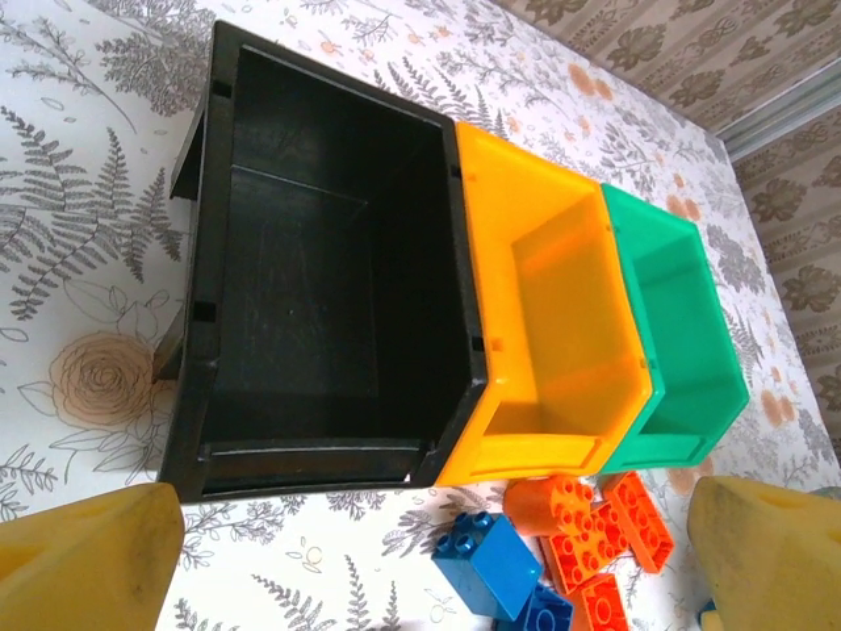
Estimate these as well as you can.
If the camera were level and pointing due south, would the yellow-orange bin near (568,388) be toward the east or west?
west
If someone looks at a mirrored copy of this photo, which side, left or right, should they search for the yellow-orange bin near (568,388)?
left
